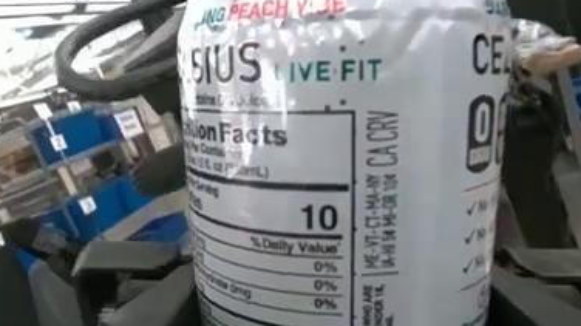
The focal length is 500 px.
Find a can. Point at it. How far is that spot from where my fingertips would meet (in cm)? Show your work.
Where the fingertips would meet: at (312, 285), depth ~ 10.9 cm
Can: at (346, 44), depth ~ 6.7 cm
Ahead = object depth - fingertip depth = 6.7 - 10.9 = -4.2 cm
Right of the fingertips ~ 0.1 cm
Down from the fingertips ~ -4.0 cm
Straight-line distance = sqrt(ahead**2 + right**2 + down**2) = sqrt((-4.2)**2 + 0.1**2 + (-4.0)**2) = 5.8 cm
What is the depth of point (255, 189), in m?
0.076
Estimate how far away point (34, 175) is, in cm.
344.3
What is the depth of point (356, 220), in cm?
7.3
